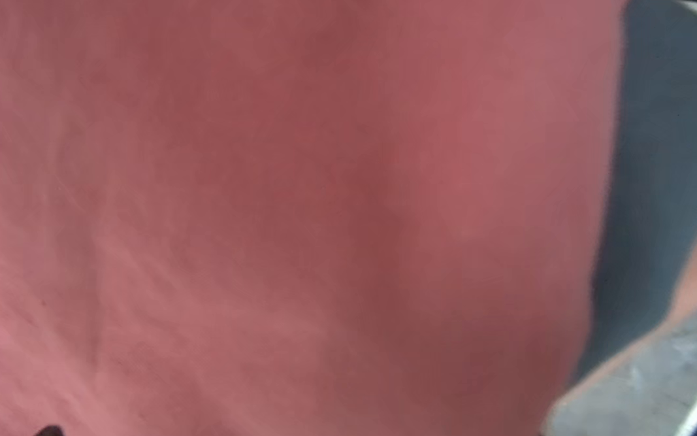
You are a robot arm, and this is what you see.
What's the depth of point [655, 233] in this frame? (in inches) Approximately 4.2 inches.
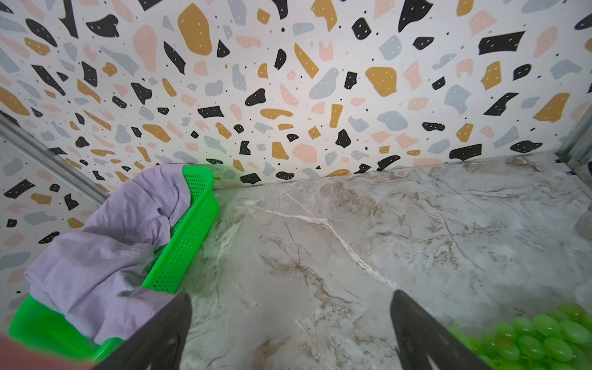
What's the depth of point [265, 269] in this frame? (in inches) Approximately 15.5 inches.
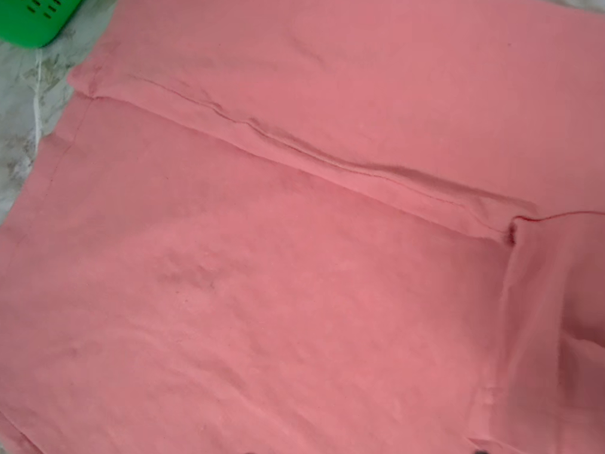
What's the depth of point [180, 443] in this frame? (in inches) Approximately 9.7 inches.
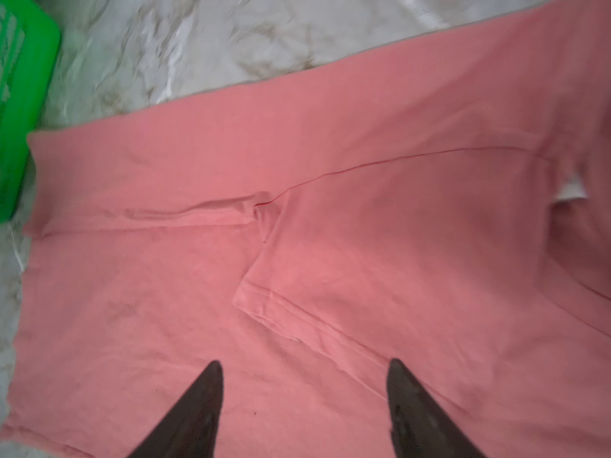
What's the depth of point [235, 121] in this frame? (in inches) Approximately 10.1 inches.
